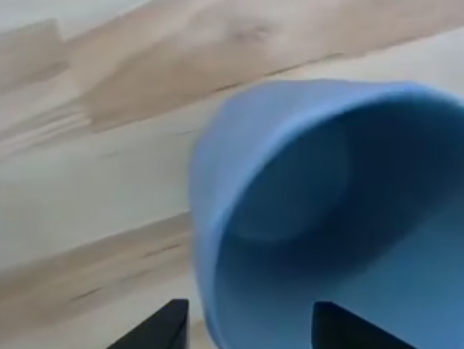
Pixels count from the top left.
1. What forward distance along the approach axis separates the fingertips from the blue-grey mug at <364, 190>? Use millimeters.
Approximately 88 millimeters.
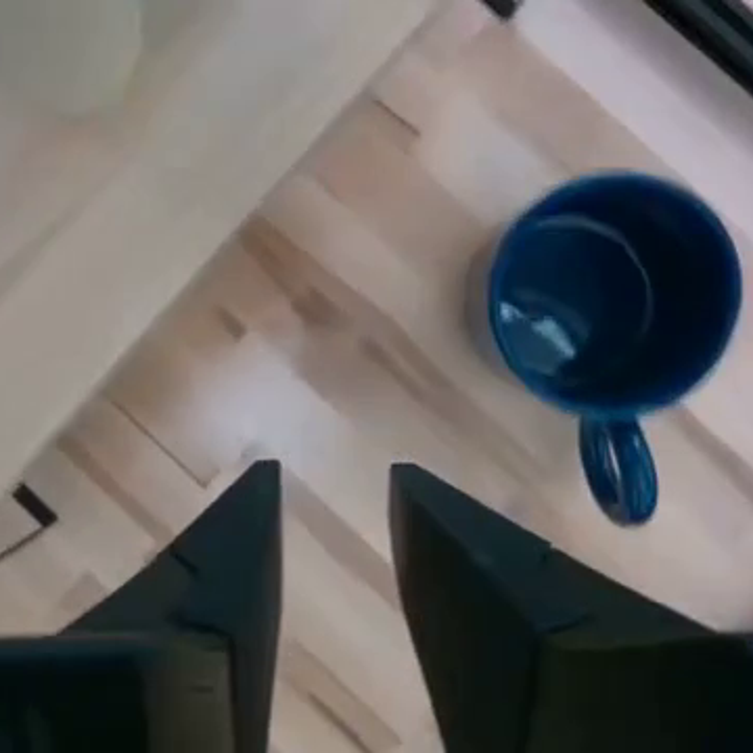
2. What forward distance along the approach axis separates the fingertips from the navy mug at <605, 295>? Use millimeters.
Approximately 263 millimeters.
